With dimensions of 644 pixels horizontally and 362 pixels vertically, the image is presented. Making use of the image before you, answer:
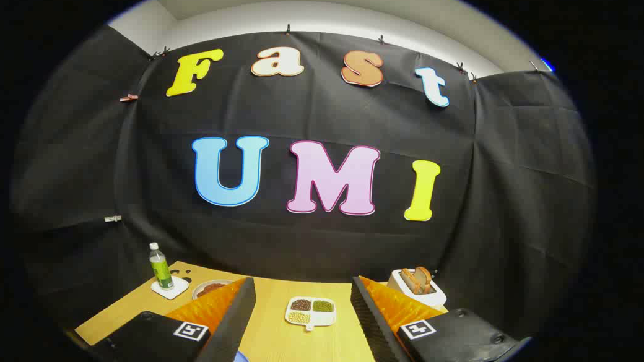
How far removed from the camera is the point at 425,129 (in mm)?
774

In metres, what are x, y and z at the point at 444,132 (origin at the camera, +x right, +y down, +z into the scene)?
(0.559, -0.266, 0.782)

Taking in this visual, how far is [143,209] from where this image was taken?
728 millimetres

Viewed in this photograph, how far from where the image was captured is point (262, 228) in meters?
0.75

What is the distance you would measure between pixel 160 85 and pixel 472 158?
1.63 m

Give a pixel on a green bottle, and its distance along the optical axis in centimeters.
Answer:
(160, 268), 46.4 centimeters

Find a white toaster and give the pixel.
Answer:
(417, 285)

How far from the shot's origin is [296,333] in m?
0.40

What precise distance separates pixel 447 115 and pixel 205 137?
1.07 meters

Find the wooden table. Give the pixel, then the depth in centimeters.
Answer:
(283, 348), 32.6 centimeters

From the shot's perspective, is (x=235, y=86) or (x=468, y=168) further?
(x=468, y=168)

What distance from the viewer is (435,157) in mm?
783

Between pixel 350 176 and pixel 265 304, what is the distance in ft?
1.99

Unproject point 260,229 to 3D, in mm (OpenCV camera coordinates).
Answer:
(-241, 215, 748)

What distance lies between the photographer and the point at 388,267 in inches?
31.11

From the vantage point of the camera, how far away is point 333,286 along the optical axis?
69.8cm

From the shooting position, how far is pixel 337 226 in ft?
2.50

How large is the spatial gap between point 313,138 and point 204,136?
444 millimetres
